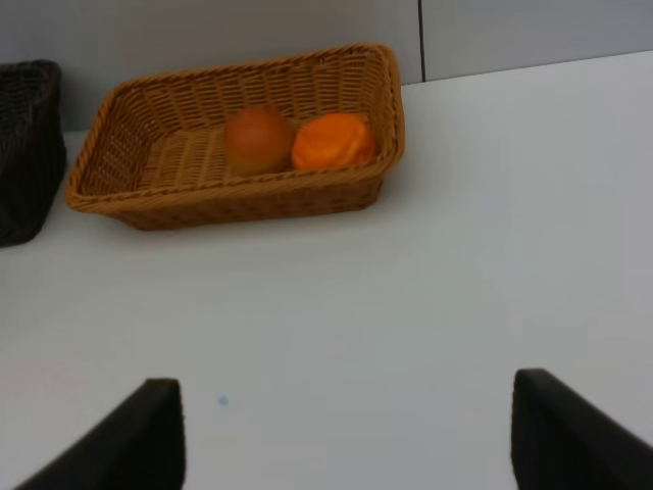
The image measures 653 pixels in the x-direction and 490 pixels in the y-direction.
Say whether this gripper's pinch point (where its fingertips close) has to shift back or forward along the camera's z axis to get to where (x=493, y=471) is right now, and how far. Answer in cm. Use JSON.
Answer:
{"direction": "forward", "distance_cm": 25.5}

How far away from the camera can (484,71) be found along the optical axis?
0.66m

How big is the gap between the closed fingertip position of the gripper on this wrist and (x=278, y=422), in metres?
0.31

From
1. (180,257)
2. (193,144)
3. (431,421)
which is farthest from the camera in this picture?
(193,144)

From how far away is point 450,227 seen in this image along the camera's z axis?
0.52 meters

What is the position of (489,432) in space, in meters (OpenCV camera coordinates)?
(0.103, 0.115, 0.391)

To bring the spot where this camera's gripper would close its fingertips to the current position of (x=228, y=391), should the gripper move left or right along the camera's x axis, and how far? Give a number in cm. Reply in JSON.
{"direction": "left", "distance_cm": 7.5}

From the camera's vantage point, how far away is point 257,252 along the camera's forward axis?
52.8cm

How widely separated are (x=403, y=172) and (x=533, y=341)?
0.685ft

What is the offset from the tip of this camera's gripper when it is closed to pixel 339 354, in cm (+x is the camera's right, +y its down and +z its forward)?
(0.5, 4.5, 32.7)

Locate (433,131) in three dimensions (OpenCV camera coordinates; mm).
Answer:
(105, -117, 605)

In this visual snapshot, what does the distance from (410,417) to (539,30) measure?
424 mm

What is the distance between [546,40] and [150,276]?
0.45 m

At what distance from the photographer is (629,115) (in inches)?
22.70

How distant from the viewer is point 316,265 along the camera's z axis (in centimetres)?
50.8

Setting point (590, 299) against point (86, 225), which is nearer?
point (590, 299)

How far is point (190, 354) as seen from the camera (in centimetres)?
46.7

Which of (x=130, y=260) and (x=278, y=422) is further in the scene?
(x=130, y=260)

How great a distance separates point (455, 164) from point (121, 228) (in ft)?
1.03

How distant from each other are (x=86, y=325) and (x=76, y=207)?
96 mm

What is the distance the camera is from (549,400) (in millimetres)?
101

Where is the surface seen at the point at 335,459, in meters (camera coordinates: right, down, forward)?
(0.005, 0.134, 0.394)

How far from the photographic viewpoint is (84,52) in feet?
2.08

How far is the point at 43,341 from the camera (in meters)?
0.50

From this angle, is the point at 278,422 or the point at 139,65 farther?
the point at 139,65

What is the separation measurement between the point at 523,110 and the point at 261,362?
35.9 centimetres

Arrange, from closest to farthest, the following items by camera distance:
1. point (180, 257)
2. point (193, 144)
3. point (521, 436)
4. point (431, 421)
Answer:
point (521, 436), point (431, 421), point (180, 257), point (193, 144)
